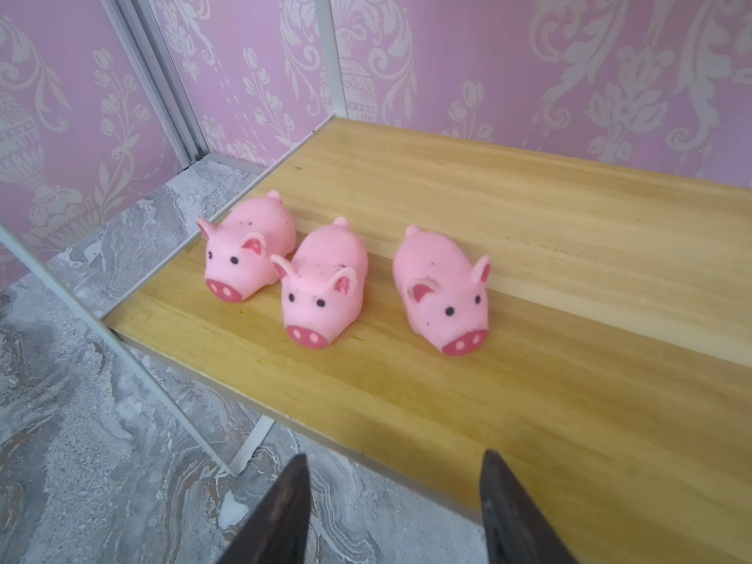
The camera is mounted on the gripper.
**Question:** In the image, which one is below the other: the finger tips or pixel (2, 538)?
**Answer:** pixel (2, 538)

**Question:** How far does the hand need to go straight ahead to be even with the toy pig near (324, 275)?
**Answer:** ~5.2 cm

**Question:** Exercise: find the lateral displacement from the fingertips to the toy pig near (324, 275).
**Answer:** left: 2.5 cm

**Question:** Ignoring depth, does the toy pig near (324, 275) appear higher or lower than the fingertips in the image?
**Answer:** higher

